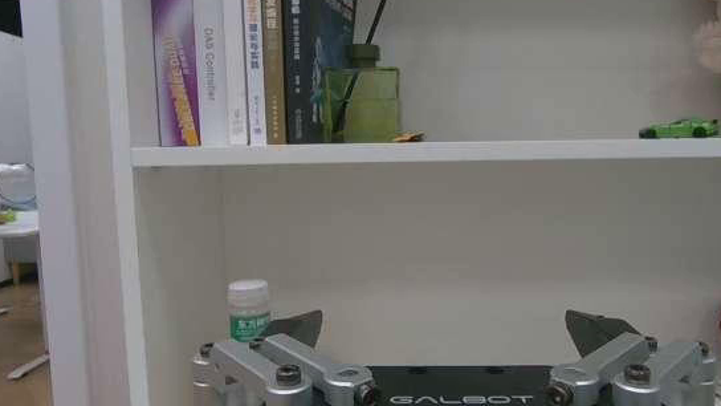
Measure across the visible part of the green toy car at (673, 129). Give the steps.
Actual size ≈ 7.5 cm
Endpoints: (642, 129), (719, 129)
Apparent size = 719 - 642 = 77 px
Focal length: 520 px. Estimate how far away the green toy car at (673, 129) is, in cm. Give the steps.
Depth = focal length · actual size / apparent size = 520 · 7.5 / 77 = 50.6 cm
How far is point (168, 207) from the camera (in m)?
0.57
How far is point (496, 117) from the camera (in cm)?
73.4
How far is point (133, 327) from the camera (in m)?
0.50
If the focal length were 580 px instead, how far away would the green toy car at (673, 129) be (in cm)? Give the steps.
Depth = focal length · actual size / apparent size = 580 · 7.5 / 77 = 56.5 cm
